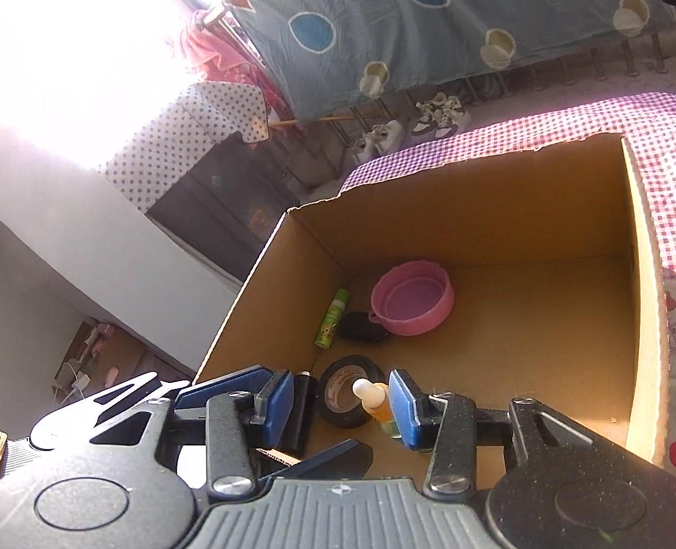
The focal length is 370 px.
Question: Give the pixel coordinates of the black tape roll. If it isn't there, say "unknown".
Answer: (340, 385)

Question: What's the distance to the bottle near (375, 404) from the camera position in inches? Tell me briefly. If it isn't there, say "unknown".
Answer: Somewhere near 7.1 inches.

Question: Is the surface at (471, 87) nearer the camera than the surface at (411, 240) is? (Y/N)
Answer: N.

